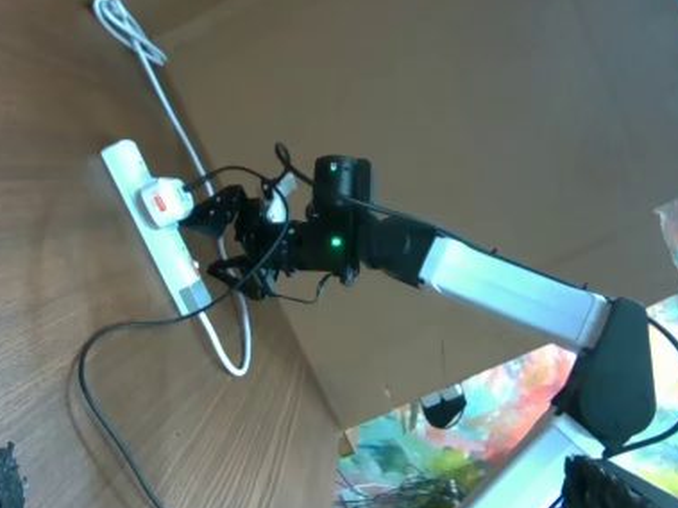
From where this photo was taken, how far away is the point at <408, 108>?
About 975 millimetres from the camera.
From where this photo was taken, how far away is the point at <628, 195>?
About 989 millimetres from the camera.
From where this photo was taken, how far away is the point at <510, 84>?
About 960 millimetres from the camera.
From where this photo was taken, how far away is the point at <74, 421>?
About 383 millimetres from the camera.
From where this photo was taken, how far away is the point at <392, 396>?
About 1088 millimetres from the camera.
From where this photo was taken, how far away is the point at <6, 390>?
About 337 millimetres from the camera.
